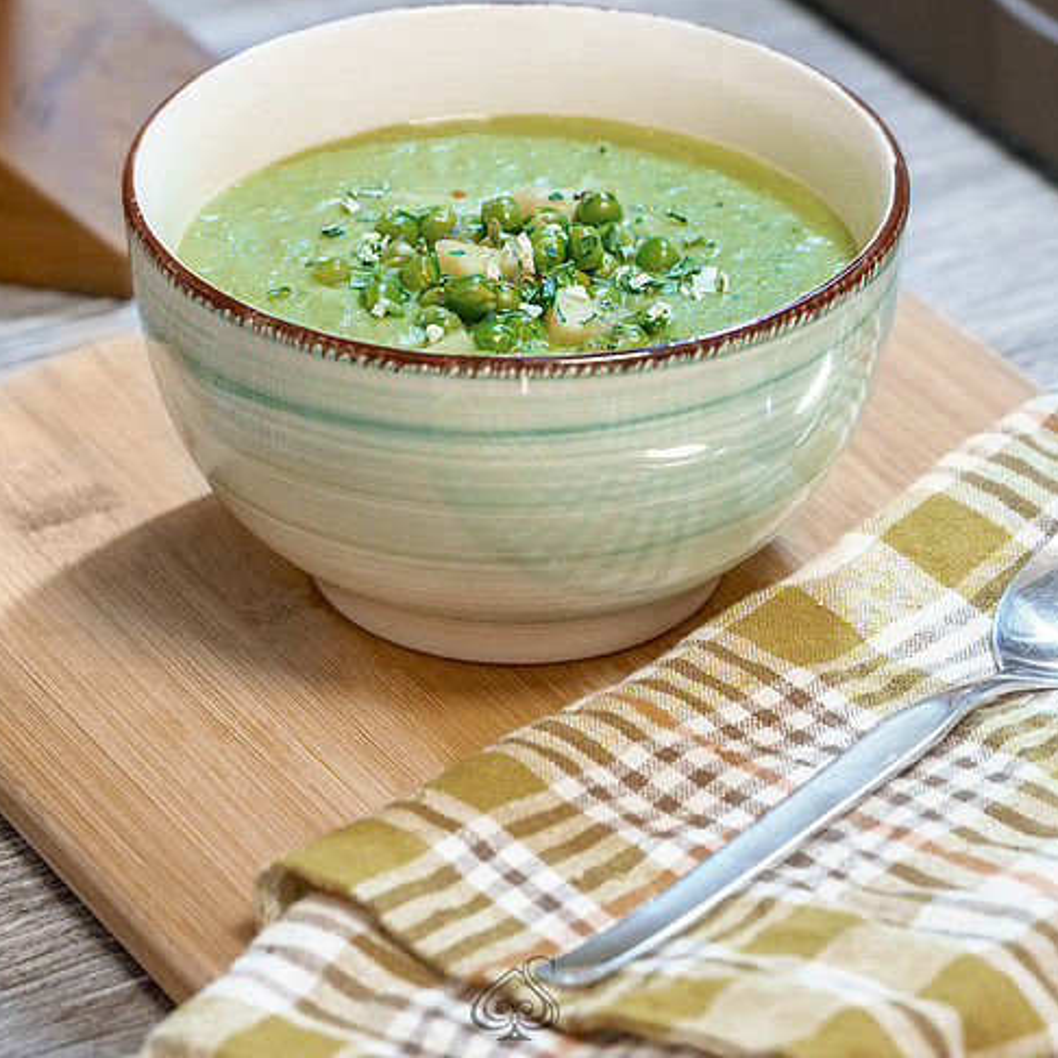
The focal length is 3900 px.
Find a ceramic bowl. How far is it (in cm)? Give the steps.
Location: (510, 436)
Edges: (144, 325), (876, 358)
Apparent size = √((876 - 144)² + (358 - 325)²) = 733 px
Physical size ≈ 13.0 cm
Depth = focal length · physical size / apparent size = 3900 · 13.0 / 733 = 69.2 cm
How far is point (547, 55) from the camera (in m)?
0.78
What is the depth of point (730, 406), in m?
0.68
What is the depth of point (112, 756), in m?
0.71
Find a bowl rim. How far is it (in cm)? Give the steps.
Location: (534, 360)
Edges: (155, 255), (900, 236)
Apparent size = √((900 - 155)² + (255 - 236)²) = 745 px
Physical size ≈ 12.9 cm
Depth = focal length · physical size / apparent size = 3900 · 12.9 / 745 = 67.5 cm
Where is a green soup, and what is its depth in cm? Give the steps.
Location: (519, 234)
Edges: (186, 234), (852, 240)
Apparent size = √((852 - 186)² + (240 - 234)²) = 666 px
Physical size ≈ 12.5 cm
Depth = focal length · physical size / apparent size = 3900 · 12.5 / 666 = 73.2 cm
